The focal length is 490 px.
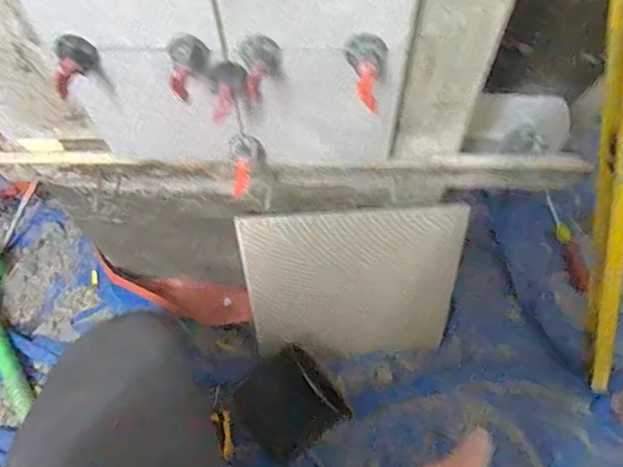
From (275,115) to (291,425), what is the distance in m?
0.51

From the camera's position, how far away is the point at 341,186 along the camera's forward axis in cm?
57.7

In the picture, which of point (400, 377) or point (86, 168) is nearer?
point (86, 168)

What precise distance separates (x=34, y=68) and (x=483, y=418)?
0.77 metres

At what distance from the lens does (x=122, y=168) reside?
0.55m

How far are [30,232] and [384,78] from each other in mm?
803

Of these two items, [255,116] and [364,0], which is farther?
[255,116]

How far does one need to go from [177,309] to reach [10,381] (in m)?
0.28

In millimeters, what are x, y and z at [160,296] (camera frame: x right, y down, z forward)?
(-255, 106, 825)

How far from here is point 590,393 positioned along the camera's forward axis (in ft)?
2.53

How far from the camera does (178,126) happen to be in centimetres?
48.8

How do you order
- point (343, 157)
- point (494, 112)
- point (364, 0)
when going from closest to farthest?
point (364, 0)
point (343, 157)
point (494, 112)

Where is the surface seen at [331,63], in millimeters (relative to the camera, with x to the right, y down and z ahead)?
(17, -142, 406)

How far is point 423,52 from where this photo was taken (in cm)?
41.9

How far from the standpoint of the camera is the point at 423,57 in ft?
1.39

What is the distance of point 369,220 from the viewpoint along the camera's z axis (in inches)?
24.88

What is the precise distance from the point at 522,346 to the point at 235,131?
61.1 cm

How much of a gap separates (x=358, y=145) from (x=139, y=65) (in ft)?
0.72

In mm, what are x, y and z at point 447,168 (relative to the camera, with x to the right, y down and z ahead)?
(150, -72, 537)

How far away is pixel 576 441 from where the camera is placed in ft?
2.46

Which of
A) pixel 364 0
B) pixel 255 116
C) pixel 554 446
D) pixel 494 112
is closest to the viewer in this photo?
pixel 364 0

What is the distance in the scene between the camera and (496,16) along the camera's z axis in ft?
1.27

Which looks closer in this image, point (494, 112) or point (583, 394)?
point (583, 394)
